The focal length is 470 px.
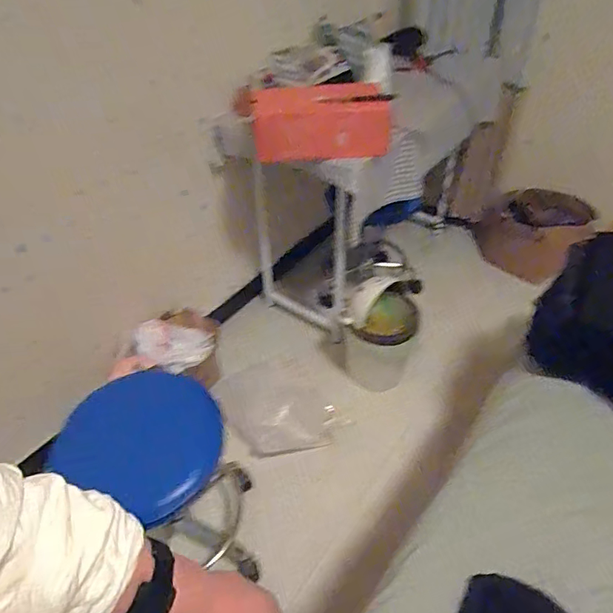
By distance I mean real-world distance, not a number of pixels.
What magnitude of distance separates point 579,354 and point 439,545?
0.522 metres

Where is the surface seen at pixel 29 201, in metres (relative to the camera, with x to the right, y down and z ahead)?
(-0.654, -0.249, 1.104)

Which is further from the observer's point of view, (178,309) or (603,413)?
(178,309)

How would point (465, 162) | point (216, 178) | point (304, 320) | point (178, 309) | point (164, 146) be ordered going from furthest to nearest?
1. point (465, 162)
2. point (304, 320)
3. point (178, 309)
4. point (216, 178)
5. point (164, 146)

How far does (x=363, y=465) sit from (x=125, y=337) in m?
0.795

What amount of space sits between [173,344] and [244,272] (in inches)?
20.49

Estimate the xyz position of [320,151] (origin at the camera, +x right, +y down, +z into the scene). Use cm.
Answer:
(4.1, -44.0, 132.6)

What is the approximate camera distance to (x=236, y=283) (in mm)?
1832

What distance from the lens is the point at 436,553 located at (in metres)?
0.734

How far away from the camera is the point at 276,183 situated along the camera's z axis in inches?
59.20

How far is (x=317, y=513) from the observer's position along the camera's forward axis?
1326mm

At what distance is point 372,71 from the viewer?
1.416m

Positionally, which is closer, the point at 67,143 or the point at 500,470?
the point at 500,470

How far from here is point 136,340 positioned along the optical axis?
4.484ft

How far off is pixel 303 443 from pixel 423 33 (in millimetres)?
1680

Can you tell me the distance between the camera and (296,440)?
4.765 feet

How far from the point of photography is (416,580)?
709 mm

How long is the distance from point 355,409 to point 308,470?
256mm

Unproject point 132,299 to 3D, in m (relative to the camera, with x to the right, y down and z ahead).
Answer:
(-0.579, -0.023, 1.555)

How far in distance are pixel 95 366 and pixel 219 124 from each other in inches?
30.07

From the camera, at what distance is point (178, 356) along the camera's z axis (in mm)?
1399

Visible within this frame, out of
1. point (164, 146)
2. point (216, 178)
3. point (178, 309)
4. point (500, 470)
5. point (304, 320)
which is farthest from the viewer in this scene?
point (304, 320)
